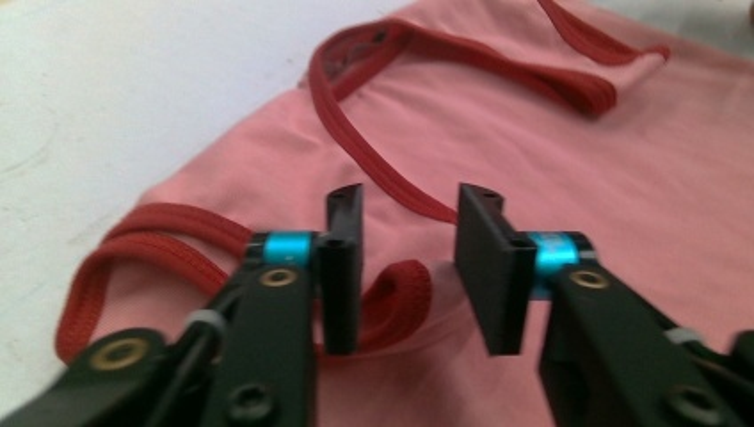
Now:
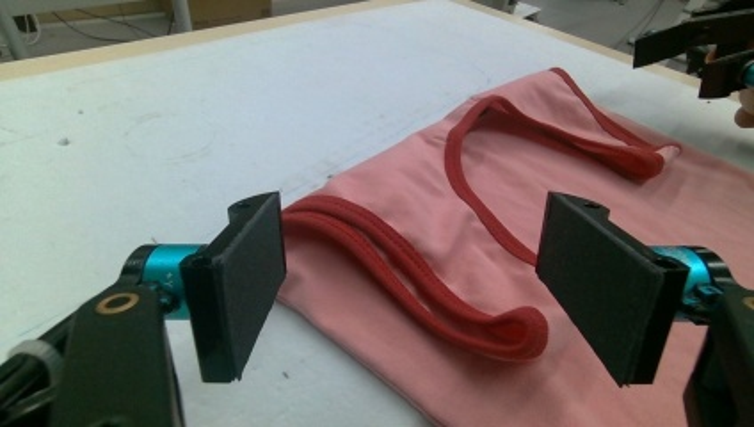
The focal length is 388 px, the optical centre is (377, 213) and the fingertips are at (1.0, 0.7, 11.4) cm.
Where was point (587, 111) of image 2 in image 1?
[544, 15]
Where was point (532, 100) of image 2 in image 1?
[468, 7]
